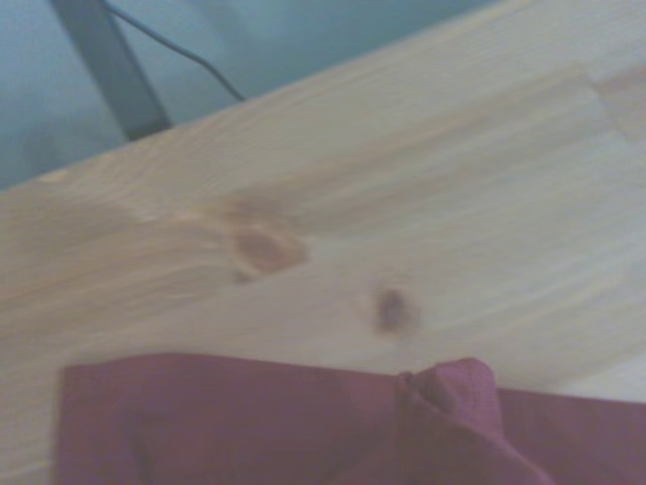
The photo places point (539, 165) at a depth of 27.6 cm.
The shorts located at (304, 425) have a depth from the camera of 25.3 cm.
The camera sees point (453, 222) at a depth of 27.3 cm.
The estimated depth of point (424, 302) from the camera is 26.4 cm.
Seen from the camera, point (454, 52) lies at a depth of 30.1 cm.
